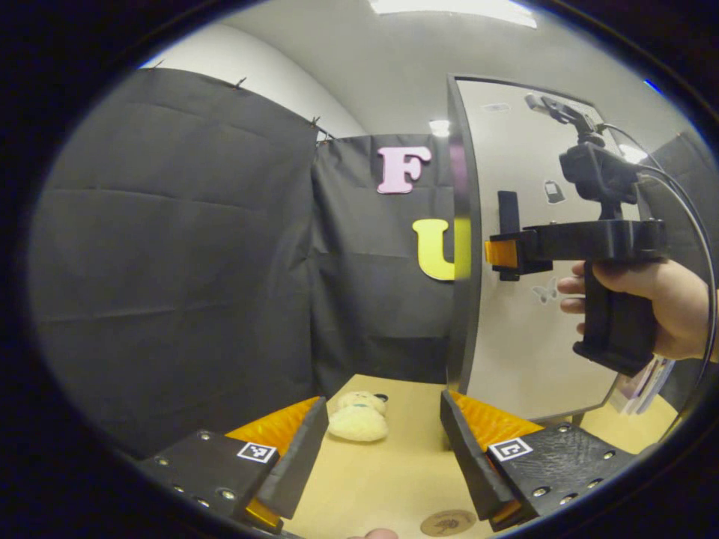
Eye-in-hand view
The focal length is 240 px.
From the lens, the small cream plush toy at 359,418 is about 0.42 meters away.
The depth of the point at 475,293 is 0.33 meters.
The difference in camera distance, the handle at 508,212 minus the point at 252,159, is -0.53 meters.
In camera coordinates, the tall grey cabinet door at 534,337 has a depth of 0.29 meters.
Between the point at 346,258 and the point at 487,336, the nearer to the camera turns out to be the point at 487,336.
